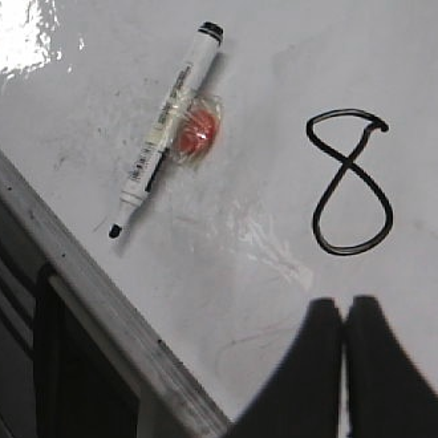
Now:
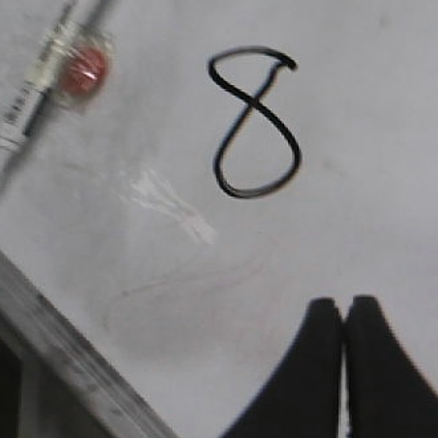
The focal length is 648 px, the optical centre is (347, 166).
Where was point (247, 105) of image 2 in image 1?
[342, 165]
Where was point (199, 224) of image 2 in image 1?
[300, 279]
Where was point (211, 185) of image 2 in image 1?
[310, 241]
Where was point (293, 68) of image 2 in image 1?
[385, 129]
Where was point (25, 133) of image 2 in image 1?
[147, 189]
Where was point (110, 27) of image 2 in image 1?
[219, 90]
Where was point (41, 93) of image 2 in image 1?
[160, 152]
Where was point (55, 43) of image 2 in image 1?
[172, 107]
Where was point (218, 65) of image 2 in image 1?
[315, 127]
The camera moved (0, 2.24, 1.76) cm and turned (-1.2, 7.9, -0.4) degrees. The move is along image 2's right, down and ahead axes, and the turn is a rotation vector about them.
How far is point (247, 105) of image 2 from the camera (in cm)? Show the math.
Match in image 1: (342, 165)
Lens distortion: small
With the camera's turn undone = (342, 165) rotated by (1.2, -7.9, 0.4) degrees = (252, 151)
Shift in y = 151 - 105 = 46 px
Pixels from centre = 151 - 166 = -15 px
Depth = (focal length * move down - pixels from centre * move ahead) / shift = (648 * 2.24 - (-15) * 1.76) / 46 = (1451.52 - (-26.4)) / 46 = 1477.92 / 46 = 32.1 cm
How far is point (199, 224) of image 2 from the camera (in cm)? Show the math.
Match in image 1: (300, 279)
Lens distortion: small
With the camera's turn undone = (300, 279) rotated by (1.2, -7.9, 0.4) degrees = (208, 266)
Shift in y = 266 - 224 = 42 px
Pixels from centre = 266 - 166 = 100 px
Depth = (focal length * move down - pixels from centre * move ahead) / shift = (648 * 2.24 - 100 * 1.76) / 42 = (1451.52 - 176) / 42 = 1275.52 / 42 = 30.4 cm
